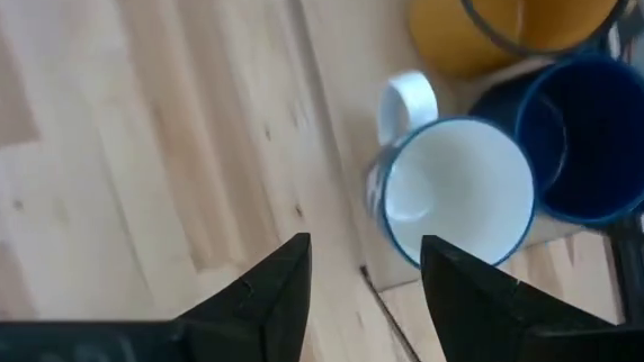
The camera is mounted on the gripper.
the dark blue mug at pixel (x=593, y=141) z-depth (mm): 252
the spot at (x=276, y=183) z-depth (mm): 331
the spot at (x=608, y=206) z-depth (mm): 229
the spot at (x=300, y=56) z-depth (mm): 323
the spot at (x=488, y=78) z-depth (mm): 276
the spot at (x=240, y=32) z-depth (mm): 317
